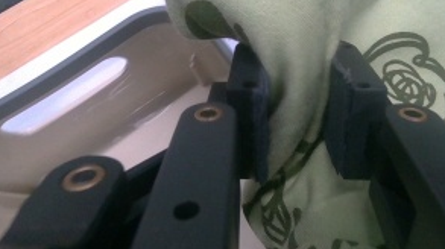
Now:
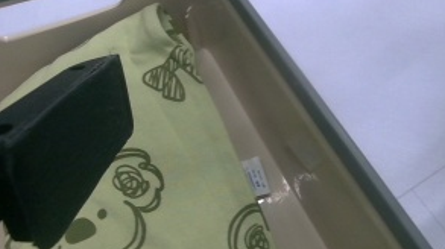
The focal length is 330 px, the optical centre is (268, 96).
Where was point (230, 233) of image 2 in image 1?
out of view
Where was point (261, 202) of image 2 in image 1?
hidden
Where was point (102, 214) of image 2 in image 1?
out of view
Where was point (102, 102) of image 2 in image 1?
on the gripper
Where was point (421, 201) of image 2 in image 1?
out of view
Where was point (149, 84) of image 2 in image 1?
hidden
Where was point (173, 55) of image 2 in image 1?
hidden
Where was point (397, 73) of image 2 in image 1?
hidden
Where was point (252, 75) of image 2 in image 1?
hidden
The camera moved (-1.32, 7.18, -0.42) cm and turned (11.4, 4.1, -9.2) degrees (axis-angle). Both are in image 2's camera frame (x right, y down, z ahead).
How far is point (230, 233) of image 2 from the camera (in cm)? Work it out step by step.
Match in image 1: out of view, so can't triangulate
Estimated depth ≈ 16.7 cm
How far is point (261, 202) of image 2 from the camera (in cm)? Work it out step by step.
Match in image 1: hidden, so can't triangulate
Estimated depth ≈ 20.1 cm
